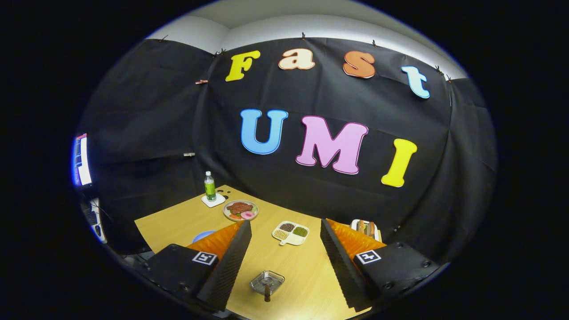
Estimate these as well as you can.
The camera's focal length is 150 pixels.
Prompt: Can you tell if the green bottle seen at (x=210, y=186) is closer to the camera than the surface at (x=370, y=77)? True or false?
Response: false

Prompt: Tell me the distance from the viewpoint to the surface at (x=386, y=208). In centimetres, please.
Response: The surface at (x=386, y=208) sits about 70.0 centimetres away.

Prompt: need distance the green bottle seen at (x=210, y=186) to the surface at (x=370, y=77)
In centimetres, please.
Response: They're about 113.1 centimetres apart.

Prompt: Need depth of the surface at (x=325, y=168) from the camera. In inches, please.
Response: It's 30.3 inches away.

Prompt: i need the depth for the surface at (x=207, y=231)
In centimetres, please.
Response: 54.8 centimetres, roughly.

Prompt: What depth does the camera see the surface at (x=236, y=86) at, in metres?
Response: 0.803 metres from the camera.

